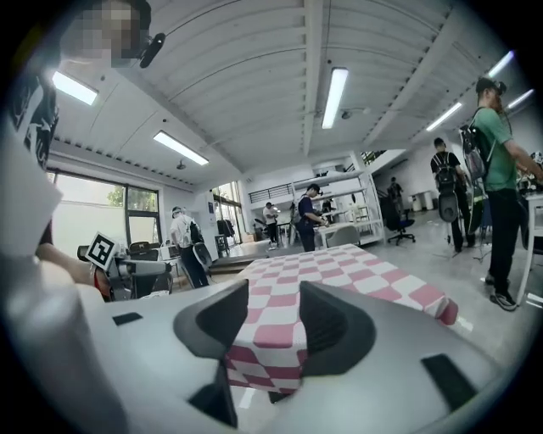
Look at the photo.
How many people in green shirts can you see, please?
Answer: Just one person.
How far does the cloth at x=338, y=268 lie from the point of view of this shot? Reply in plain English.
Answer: The range from the camera to the cloth at x=338, y=268 is 0.46 metres.
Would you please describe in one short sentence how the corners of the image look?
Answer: The corners are dark, as in a view through a fisheye lens.
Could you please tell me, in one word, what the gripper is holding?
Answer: Nothing
